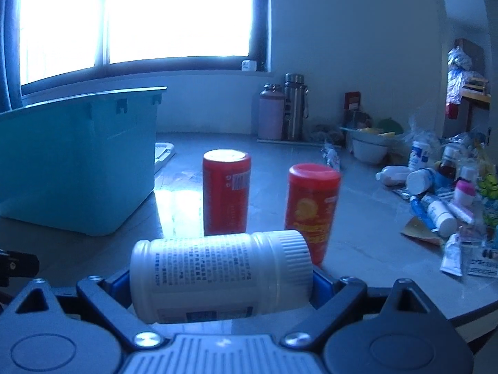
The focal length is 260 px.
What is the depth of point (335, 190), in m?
0.21
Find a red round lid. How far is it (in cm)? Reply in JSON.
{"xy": [311, 176], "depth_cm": 21.0}
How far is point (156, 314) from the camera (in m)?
0.10
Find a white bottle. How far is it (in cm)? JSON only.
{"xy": [221, 277], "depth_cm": 10.0}
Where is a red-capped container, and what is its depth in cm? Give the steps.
Position in the image: (226, 168)
Endpoints: (203, 192), (248, 192)
Size in pixels = 248 − 203 = 45 px
Physical size ≈ 4.5 cm
Distance from the camera = focal length × physical size ÷ size in pixels = 260 × 4.5 ÷ 45 = 26.0 cm
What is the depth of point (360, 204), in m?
0.40
